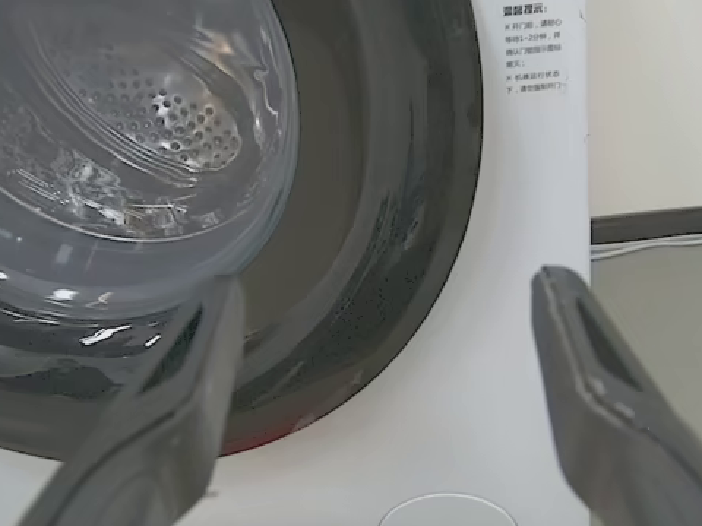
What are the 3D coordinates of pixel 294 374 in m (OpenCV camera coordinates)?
(-0.036, 0.073, 0.479)

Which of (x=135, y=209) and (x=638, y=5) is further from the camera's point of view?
(x=638, y=5)

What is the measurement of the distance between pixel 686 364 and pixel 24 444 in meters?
0.74

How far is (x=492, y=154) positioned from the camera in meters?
0.42

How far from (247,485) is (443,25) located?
424mm

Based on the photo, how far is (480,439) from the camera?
0.56 meters

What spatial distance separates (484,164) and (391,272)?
87 mm

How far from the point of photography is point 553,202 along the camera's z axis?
441mm

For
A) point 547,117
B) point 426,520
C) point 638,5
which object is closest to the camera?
point 547,117

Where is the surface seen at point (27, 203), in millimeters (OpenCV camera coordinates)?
(-230, -43, 517)

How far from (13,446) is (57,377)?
7.3 centimetres

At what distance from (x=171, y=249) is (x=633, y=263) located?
2.662 ft

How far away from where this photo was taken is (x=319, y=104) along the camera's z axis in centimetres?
39.0

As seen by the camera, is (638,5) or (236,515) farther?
(638,5)

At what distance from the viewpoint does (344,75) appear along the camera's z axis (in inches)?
14.81

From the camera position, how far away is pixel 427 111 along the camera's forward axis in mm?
373

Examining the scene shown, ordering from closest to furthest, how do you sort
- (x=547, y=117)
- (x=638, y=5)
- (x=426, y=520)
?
1. (x=547, y=117)
2. (x=426, y=520)
3. (x=638, y=5)

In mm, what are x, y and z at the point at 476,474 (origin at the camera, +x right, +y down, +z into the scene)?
(103, 171, 587)

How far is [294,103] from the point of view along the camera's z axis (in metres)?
0.41

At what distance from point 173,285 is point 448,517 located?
0.31 metres

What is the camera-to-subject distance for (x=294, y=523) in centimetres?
63.4

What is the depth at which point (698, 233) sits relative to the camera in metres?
1.09

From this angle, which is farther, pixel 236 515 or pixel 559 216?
pixel 236 515
